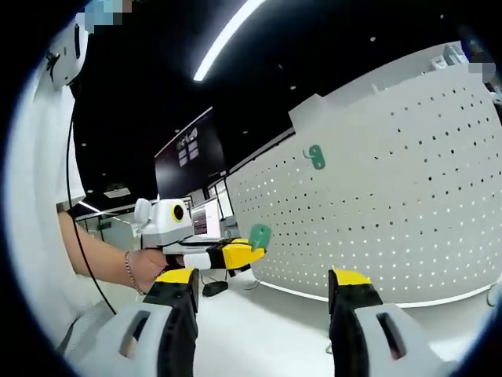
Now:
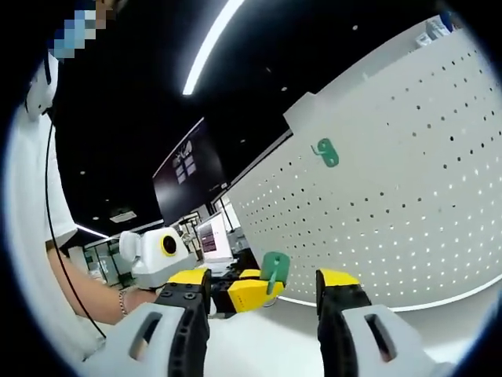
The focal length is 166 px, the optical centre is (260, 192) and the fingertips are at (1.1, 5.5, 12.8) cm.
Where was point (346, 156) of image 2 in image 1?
[333, 161]
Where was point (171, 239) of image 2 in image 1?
[180, 208]
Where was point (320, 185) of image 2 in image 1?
[309, 183]
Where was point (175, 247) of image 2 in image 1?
[182, 215]
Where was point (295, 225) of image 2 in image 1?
[282, 215]
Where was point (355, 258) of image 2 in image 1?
[336, 249]
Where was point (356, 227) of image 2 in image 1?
[336, 222]
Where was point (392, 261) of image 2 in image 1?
[375, 256]
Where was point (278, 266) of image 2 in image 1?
[262, 235]
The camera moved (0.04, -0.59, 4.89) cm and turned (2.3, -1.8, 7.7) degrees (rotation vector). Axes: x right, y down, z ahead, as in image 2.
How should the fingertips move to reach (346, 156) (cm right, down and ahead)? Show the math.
Same point in image 1: (333, 161)
Lens distortion: too large to triangulate
Depth ~ 21.1 cm
Right of the camera ~ 12.3 cm
Down from the camera ~ -5.2 cm
From the fingertips = (right, down, depth) - fingertips = (12.3, -5.2, 21.1) - (1.1, 5.5, 12.8) = (11.2, -10.7, 8.3) cm
Would closing now pinch that exact spot? no
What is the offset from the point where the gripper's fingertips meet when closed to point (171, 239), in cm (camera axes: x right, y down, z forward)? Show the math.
Same point in image 1: (180, 208)
Lens distortion: too large to triangulate
Depth ~ 15.4 cm
Right of the camera ~ -9.5 cm
Down from the camera ~ 4.9 cm
From the fingertips = (right, down, depth) - fingertips = (-9.5, 4.9, 15.4) - (1.1, 5.5, 12.8) = (-10.6, -0.6, 2.6) cm
Would closing now pinch that exact spot? no
